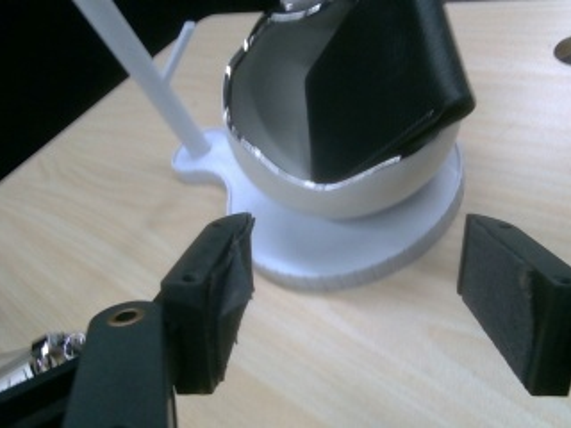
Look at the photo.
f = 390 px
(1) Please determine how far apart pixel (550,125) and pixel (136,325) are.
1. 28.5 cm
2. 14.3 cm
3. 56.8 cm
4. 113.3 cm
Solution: 1
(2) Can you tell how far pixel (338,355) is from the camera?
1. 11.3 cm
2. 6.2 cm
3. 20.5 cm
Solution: 3
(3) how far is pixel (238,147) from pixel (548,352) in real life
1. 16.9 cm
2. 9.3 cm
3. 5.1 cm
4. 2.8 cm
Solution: 1
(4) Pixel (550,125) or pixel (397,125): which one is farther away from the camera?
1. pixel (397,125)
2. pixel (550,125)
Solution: 2
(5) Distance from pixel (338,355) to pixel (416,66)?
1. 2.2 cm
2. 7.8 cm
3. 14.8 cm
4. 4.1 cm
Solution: 3
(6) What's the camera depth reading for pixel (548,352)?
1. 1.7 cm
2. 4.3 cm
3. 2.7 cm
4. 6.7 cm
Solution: 4
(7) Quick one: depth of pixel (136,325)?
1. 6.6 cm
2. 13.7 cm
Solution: 1
